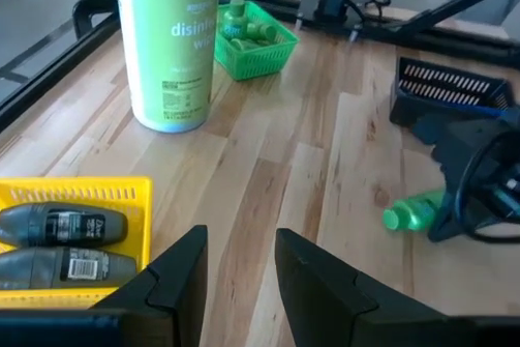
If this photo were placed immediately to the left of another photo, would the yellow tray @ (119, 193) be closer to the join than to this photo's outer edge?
No
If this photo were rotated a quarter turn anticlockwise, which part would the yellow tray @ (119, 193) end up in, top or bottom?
Bottom
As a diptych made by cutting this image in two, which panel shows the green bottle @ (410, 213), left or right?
Right
